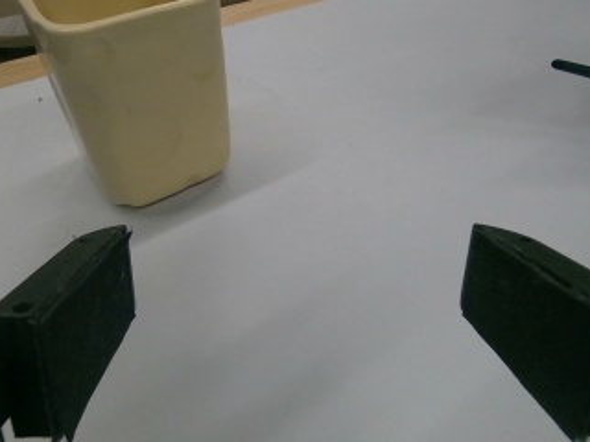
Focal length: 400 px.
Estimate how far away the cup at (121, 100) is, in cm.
19.9
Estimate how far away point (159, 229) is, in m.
0.231
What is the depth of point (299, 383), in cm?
17.2
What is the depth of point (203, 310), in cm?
19.6
